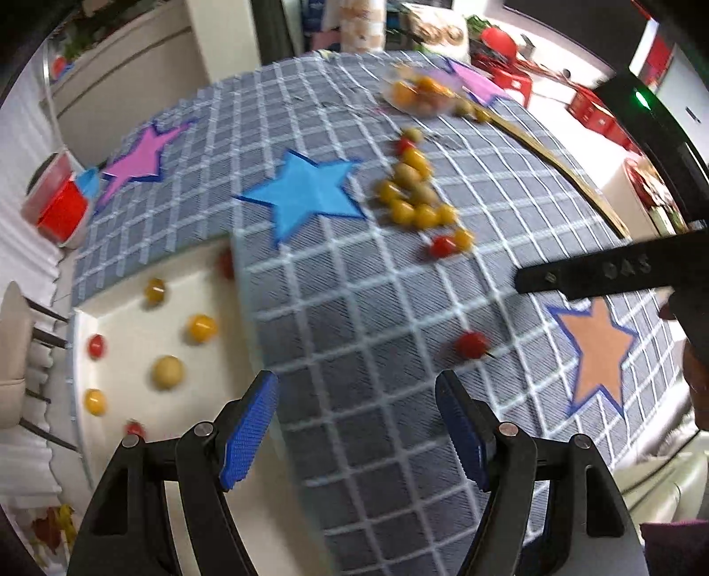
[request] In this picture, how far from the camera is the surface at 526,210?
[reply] About 24.7 centimeters
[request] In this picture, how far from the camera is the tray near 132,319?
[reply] About 19.7 centimeters
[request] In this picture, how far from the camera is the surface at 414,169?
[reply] About 24.3 centimeters
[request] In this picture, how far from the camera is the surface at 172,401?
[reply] About 17.2 centimeters
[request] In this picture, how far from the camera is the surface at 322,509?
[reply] About 15.1 centimeters
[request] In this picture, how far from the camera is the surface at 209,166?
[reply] About 26.8 centimeters
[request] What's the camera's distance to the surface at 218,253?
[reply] About 20.6 centimeters
